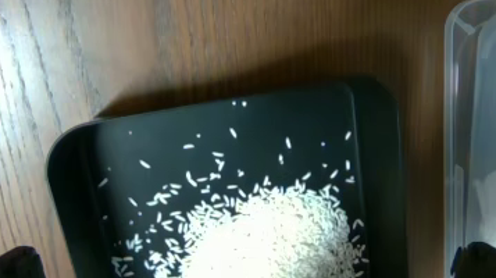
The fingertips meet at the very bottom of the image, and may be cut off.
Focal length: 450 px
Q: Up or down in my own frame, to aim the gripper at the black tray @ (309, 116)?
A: down
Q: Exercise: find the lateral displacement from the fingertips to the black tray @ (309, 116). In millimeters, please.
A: 39 to the right
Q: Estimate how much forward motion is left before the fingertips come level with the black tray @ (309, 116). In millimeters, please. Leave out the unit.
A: 179
